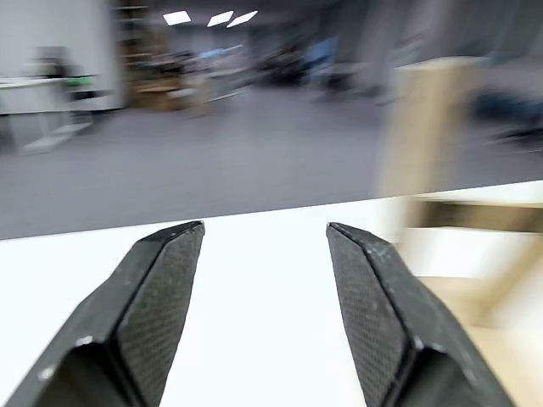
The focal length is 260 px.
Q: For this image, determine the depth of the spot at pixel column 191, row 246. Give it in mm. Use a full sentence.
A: The range from the camera to the spot at pixel column 191, row 246 is 91 mm.
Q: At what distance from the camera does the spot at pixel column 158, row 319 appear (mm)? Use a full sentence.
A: From the viewpoint of this photo, the spot at pixel column 158, row 319 is 65 mm away.
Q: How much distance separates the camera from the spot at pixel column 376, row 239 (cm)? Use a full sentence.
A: The range from the camera to the spot at pixel column 376, row 239 is 7.4 cm.
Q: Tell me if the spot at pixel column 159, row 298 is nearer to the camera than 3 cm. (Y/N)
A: N
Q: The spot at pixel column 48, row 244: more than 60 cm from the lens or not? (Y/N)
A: N
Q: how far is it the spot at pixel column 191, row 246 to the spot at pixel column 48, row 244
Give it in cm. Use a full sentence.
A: The straight-line distance between the spot at pixel column 191, row 246 and the spot at pixel column 48, row 244 is 41.5 cm.
